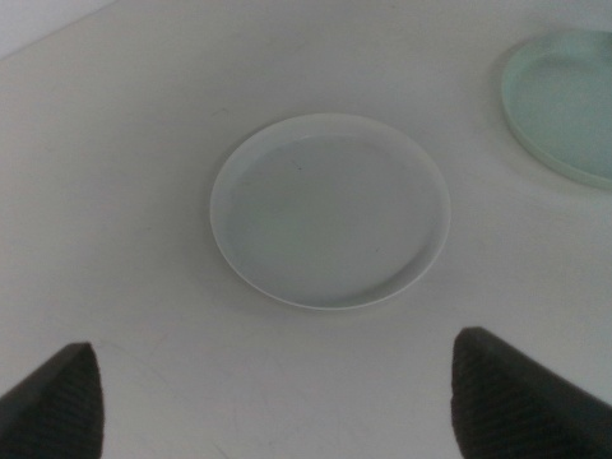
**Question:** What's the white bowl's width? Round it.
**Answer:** 0.19 meters

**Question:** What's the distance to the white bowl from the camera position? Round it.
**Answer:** 0.47 meters

